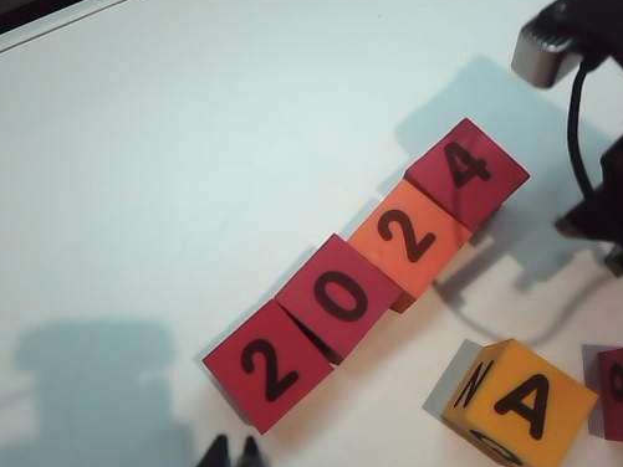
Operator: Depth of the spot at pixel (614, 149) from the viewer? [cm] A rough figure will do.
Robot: 26
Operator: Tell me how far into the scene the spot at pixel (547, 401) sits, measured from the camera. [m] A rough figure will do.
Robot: 0.29
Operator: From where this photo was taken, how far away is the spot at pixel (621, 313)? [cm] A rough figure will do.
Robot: 36
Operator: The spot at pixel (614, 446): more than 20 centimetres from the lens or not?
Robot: Yes.
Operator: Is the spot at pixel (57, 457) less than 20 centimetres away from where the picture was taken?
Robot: No.
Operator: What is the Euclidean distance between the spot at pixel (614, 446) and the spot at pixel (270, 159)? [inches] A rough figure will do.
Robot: 11
